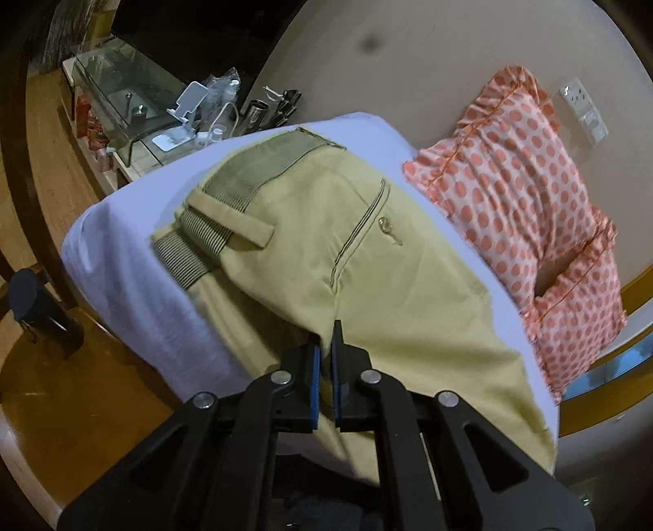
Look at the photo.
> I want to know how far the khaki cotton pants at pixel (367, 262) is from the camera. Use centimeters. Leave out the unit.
16.1
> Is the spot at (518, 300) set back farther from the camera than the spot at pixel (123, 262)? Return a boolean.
true
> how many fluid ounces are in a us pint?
there are 16 us fluid ounces in a us pint.
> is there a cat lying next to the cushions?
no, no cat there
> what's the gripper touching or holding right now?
the khaki pants, it seems
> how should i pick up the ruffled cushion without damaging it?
grip the padded middle, not the ruffles
